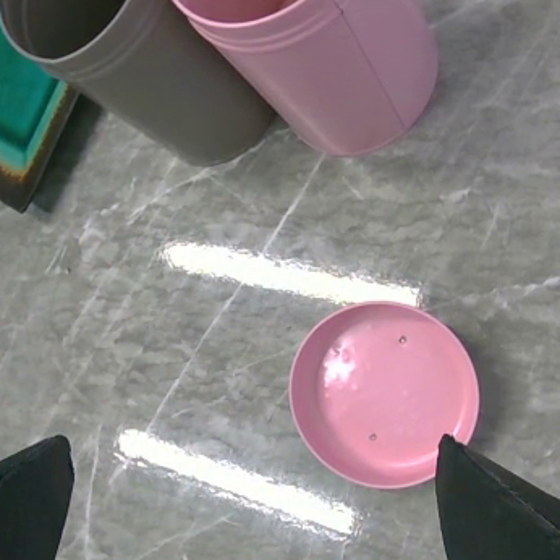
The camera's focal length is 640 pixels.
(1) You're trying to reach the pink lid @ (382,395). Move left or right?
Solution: Right.
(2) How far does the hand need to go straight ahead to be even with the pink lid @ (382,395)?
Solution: 16.1 cm.
